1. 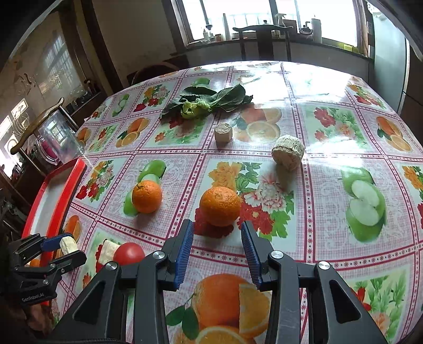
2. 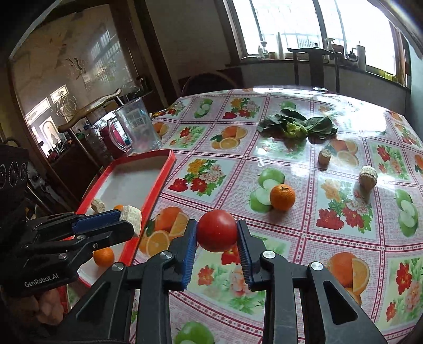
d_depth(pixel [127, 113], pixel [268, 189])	0.096 m
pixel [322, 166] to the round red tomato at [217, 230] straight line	0.228 m
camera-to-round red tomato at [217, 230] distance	0.106 m
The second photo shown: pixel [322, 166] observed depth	0.234 m
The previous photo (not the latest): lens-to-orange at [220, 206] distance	0.126 m
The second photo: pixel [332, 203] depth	0.183 m
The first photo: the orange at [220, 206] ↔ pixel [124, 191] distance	0.146 m
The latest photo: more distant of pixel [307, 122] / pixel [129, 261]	Pixel [307, 122]
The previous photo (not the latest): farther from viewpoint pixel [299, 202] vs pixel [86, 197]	Pixel [86, 197]
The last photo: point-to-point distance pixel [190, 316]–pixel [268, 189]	0.198 m
